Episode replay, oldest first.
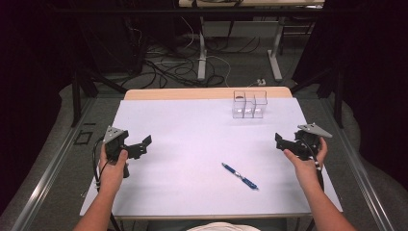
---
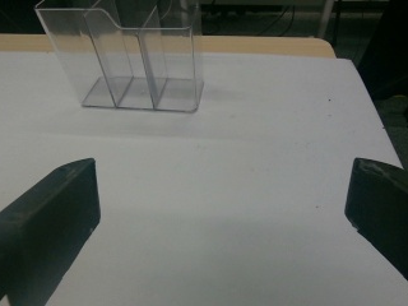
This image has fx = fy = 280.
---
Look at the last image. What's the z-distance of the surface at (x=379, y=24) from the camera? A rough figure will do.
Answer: around 110 cm
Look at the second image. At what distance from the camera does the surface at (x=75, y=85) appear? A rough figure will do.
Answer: around 28 cm
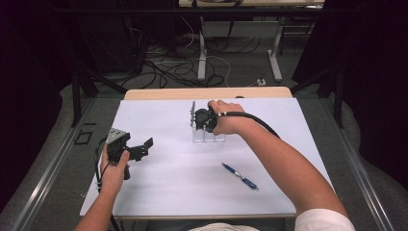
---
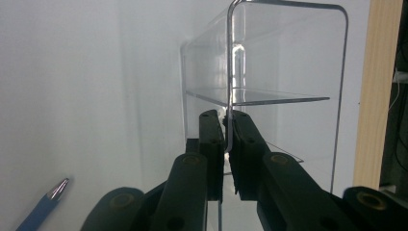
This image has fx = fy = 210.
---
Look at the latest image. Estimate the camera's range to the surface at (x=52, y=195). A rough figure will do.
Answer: around 16 cm
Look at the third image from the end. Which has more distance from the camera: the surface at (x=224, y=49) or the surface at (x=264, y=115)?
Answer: the surface at (x=224, y=49)
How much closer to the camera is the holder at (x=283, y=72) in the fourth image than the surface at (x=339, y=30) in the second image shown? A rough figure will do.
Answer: 156 cm
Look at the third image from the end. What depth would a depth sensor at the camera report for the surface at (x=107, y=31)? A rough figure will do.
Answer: around 22 cm
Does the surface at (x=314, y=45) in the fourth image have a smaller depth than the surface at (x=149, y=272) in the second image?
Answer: no
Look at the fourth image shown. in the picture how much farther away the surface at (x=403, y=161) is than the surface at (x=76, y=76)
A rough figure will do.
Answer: around 128 cm
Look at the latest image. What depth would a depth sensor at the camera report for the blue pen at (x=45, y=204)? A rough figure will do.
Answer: around 16 cm
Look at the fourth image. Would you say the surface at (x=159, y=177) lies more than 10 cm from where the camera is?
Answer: yes
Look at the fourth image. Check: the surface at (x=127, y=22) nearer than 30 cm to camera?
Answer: yes
